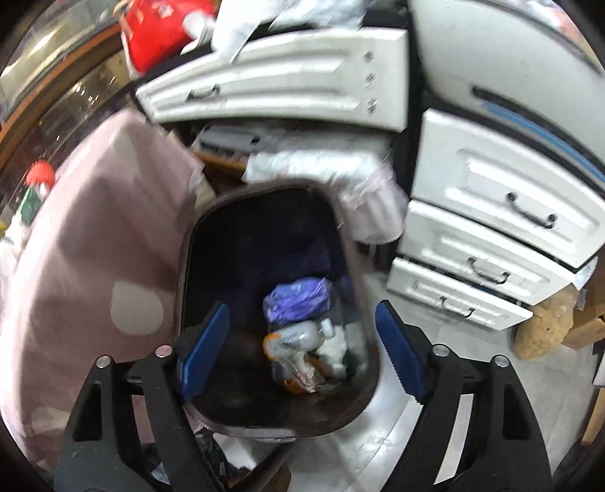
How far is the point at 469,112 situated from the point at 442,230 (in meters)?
0.229

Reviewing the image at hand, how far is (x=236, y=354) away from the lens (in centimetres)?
33.8

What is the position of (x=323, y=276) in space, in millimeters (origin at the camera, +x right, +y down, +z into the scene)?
(42, 67, 489)

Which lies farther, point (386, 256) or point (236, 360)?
point (386, 256)

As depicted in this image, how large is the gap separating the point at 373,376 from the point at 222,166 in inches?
26.61

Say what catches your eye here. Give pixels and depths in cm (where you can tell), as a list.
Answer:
- white drawers (503, 212)
- purple bag (297, 299): 47.4 cm

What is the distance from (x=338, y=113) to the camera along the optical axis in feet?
1.008

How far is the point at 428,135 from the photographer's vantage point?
0.869ft

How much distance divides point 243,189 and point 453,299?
1.796 feet

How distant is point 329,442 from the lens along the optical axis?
502 mm

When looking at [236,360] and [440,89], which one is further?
[236,360]

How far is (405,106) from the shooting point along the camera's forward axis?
0.249 metres

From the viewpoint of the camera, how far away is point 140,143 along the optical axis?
23.0cm

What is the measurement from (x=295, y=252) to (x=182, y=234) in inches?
8.07

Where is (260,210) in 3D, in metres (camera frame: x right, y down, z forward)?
(-0.063, -0.051, 0.335)

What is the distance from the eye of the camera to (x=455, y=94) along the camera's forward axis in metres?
0.193

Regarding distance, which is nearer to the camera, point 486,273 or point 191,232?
point 191,232

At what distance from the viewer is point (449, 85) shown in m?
0.186
